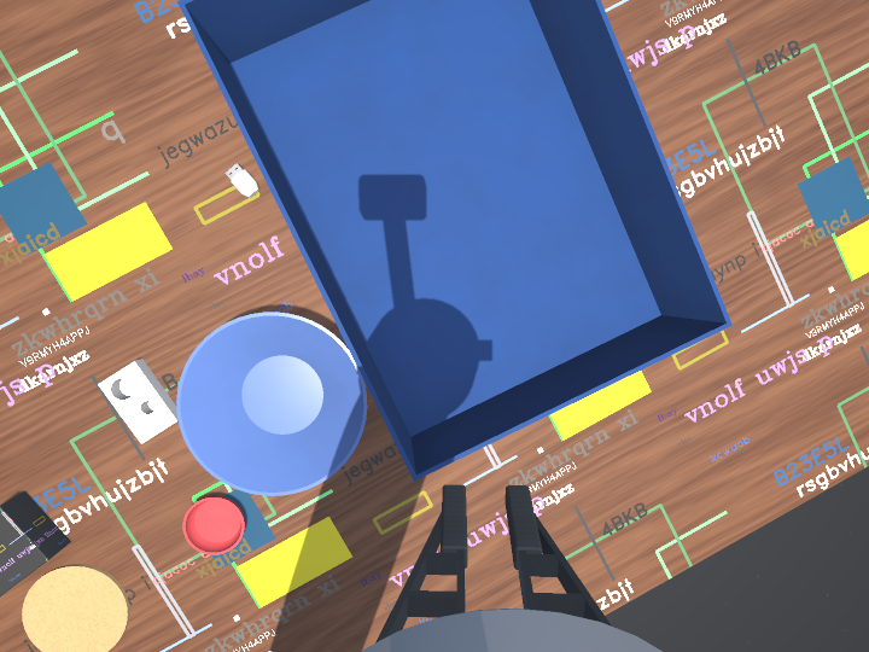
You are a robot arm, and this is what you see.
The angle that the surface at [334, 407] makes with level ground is 46 deg.
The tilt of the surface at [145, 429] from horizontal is 0 deg.
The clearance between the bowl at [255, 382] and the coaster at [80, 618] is 6.2 in.
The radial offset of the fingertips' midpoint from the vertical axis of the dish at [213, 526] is 9.3 in.
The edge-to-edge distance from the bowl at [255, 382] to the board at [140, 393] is 1.3 in.
